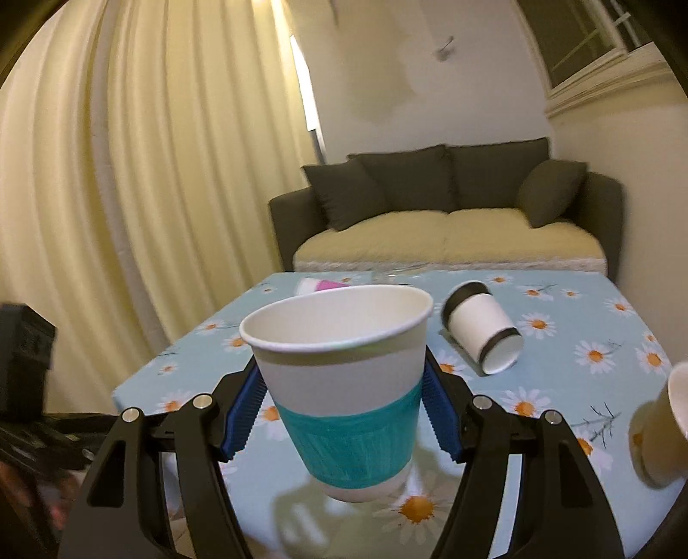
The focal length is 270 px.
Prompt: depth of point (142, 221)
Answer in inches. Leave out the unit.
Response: 27.4

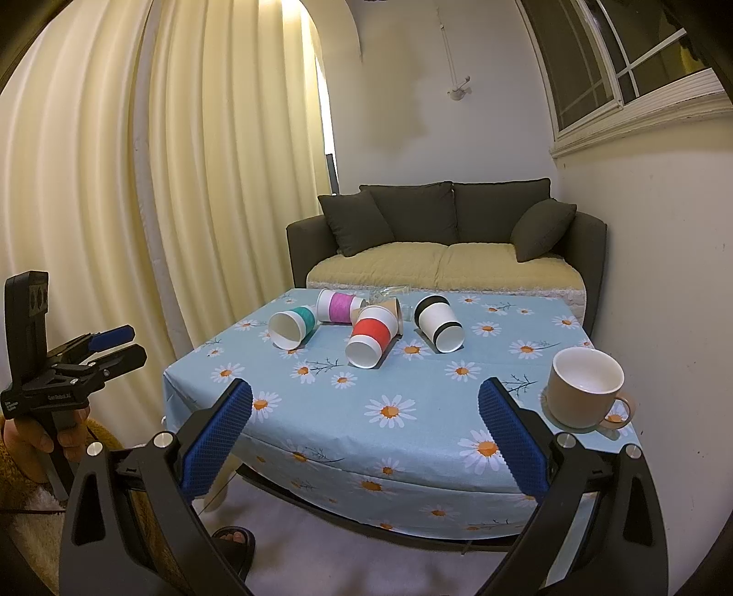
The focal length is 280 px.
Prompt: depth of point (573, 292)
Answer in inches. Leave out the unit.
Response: 31.0

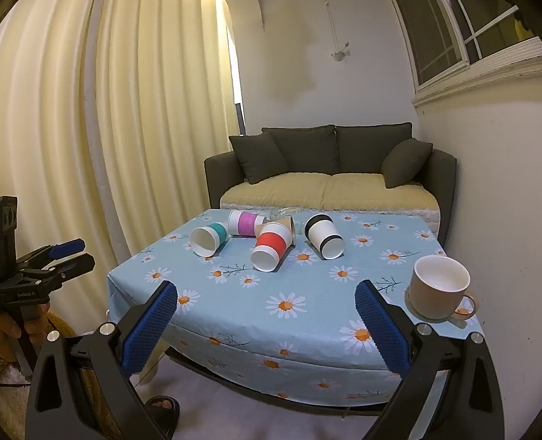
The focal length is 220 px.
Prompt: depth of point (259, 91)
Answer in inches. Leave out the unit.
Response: 63.1

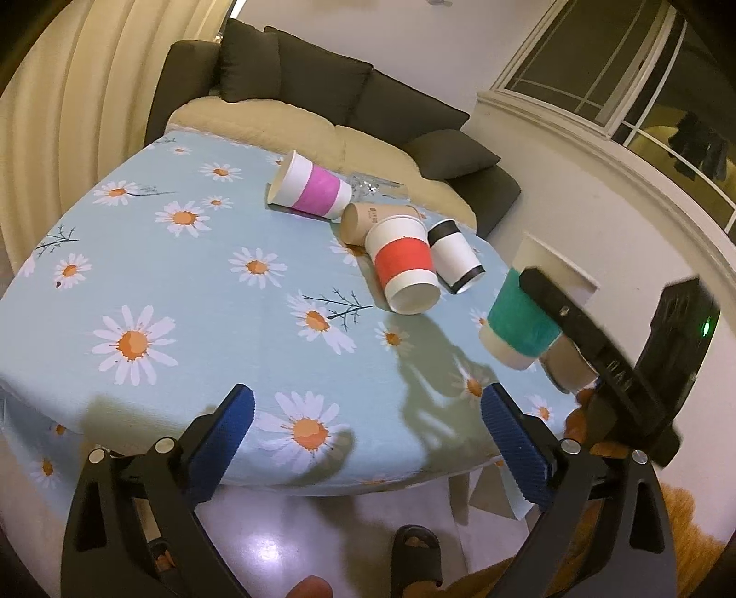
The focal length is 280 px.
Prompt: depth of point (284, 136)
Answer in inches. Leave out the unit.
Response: 27.6

